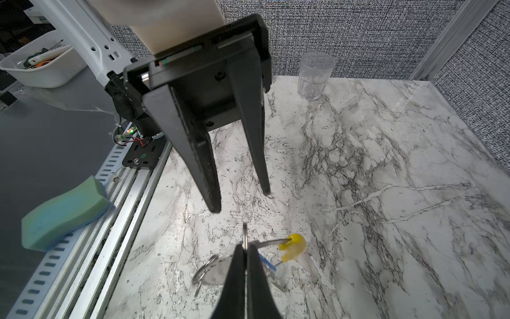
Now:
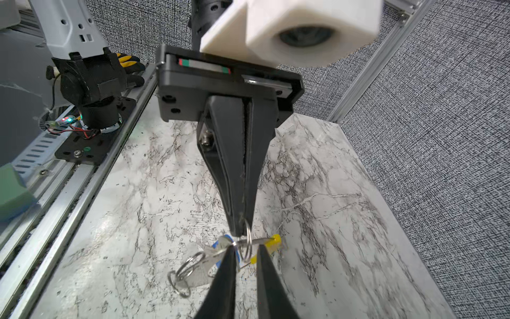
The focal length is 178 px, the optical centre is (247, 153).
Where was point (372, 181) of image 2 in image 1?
[496, 162]
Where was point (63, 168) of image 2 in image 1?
[129, 174]
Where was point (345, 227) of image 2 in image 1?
[438, 234]
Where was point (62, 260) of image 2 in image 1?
[129, 254]
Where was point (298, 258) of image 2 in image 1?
[358, 272]
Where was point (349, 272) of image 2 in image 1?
[443, 300]
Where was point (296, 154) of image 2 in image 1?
[358, 134]
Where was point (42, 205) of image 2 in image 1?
[116, 206]
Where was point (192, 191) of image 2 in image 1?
[232, 190]
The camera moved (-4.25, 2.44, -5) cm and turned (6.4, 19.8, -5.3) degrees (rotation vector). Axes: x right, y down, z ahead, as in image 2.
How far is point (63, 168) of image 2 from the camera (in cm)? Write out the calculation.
Same point in image 1: (129, 174)
Lens distortion: small
Corrected for the turn = (129, 174) rotated by (-6.4, -19.8, 5.3) degrees = (0, 188)
Parallax in x = 0 − 63 = -63 px
Pixels from centre = 0 − 247 = -247 px
Depth = (focal length × move right − pixels from centre × move ahead) / parallax = (178 × (-4.25) − (-247) × (-5)) / (-63) = (-756.5 − 1235) / (-63) = -1991.5 / (-63) = 31.6 cm
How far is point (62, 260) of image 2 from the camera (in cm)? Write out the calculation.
Same point in image 1: (129, 254)
Lens distortion: small, but non-square pixels can throw off triangulation
Estimated depth ≈ 23.8 cm
